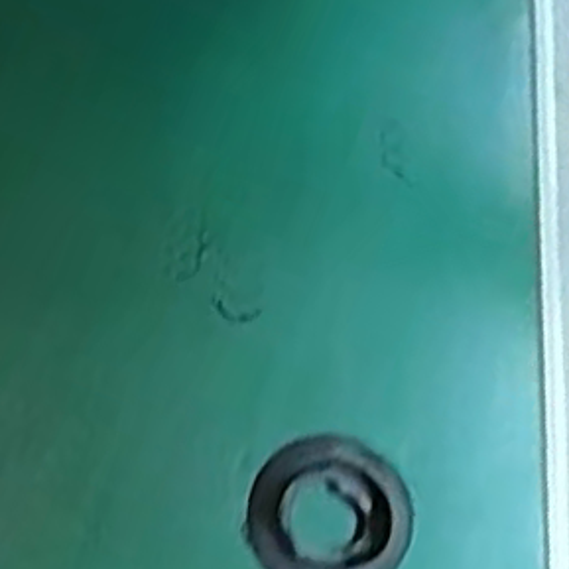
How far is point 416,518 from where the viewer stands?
1.417 feet

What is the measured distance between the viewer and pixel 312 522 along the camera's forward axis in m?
0.424

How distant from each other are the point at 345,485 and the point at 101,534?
0.308ft

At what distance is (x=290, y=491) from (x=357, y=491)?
29 millimetres

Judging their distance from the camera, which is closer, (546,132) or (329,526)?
(329,526)

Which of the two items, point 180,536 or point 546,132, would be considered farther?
point 546,132

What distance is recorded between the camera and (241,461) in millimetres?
430

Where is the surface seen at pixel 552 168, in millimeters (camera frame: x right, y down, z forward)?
(109, -48, 477)

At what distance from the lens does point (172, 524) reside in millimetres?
421

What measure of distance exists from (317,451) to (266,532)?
3.6cm

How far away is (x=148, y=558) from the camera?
0.417 meters

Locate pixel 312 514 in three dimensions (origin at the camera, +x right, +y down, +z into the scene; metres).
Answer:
(0.010, 0.086, 0.425)

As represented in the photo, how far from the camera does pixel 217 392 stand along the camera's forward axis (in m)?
0.435

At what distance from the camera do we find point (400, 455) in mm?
438

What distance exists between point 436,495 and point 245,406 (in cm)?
8.0

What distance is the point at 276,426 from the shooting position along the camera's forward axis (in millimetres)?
434

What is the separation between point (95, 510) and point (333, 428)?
0.096 m

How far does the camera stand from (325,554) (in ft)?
1.396

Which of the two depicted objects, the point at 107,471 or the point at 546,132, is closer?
the point at 107,471

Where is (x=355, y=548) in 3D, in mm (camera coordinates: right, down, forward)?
(26, 99, 429)

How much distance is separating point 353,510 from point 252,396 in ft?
0.189
